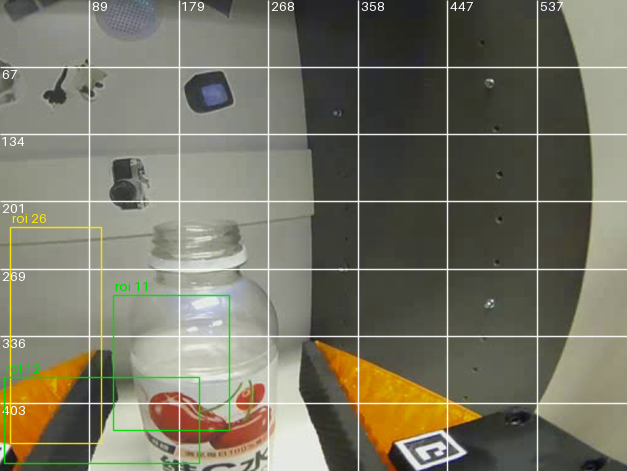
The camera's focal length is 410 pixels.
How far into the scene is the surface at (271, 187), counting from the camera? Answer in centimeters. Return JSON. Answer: {"estimate_cm": 37.0}
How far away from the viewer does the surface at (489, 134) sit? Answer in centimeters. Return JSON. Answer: {"estimate_cm": 23.6}
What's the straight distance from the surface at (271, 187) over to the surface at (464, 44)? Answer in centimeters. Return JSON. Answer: {"estimate_cm": 22.5}
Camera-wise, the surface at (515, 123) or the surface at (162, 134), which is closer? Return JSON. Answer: {"estimate": "surface at (515, 123)"}
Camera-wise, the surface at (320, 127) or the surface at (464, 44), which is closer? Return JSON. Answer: {"estimate": "surface at (464, 44)"}
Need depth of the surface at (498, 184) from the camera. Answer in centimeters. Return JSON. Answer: {"estimate_cm": 23.8}
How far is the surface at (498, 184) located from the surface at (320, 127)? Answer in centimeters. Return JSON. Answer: {"estimate_cm": 19.4}
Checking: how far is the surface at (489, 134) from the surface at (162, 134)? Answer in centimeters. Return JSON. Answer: {"estimate_cm": 25.7}
